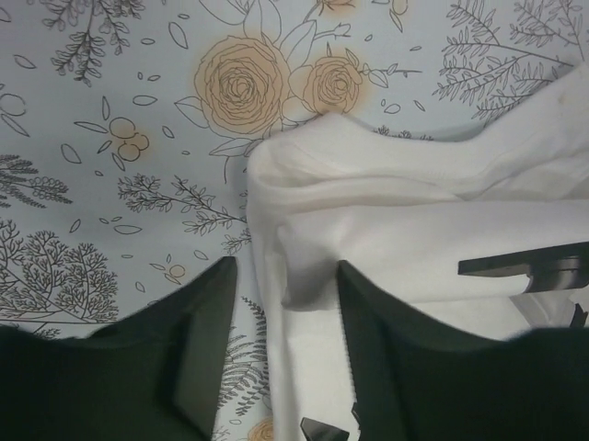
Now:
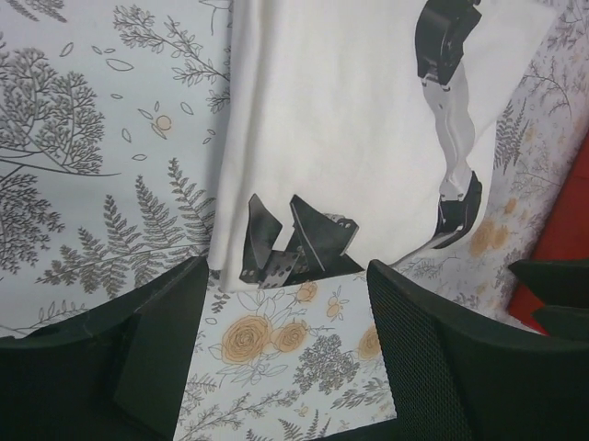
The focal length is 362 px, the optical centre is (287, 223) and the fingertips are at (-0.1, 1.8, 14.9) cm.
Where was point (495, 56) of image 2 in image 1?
out of view
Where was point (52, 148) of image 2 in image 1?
[71, 306]
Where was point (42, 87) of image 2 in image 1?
[56, 260]
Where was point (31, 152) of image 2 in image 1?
[53, 312]
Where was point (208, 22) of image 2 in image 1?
[220, 172]
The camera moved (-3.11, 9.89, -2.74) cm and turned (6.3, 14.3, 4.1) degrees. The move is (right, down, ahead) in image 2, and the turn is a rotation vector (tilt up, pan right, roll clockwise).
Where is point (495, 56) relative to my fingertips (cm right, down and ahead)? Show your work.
Same point in image 1: out of view, so can't triangulate
Depth: about 26.5 cm
Right of the camera: about 15.5 cm
Down from the camera: about -12.5 cm
From the fingertips = (right, down, depth) - fingertips = (15.5, -12.5, 26.5) - (-0.1, 1.8, 14.9) = (15.6, -14.3, 11.6) cm
If I closed now, would that point be between the fingertips? no
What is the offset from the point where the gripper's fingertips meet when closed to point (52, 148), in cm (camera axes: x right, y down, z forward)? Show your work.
Same point in image 1: (71, 306)
Lens distortion: small
Without the rotation = (71, 306) rotated by (-6.3, -14.3, -4.1) degrees = (-79, 396)
Parallax in y = 396 - 148 = 248 px
Pixels from centre = 396 - 223 = 173 px
Depth = (focal length * move down - pixels from centre * move ahead) / parallax = (362 * 9.89 - 173 * (-2.74)) / 248 = (3580.18 - (-474.02)) / 248 = 4054.2 / 248 = 16.3 cm
Right of the camera: about -10.7 cm
Down from the camera: about -3.5 cm
From the fingertips = (right, down, depth) - fingertips = (-10.7, -3.5, 16.3) - (-0.1, 1.8, 14.9) = (-10.6, -5.3, 1.4) cm
If I closed now, would that point be between the fingertips? no
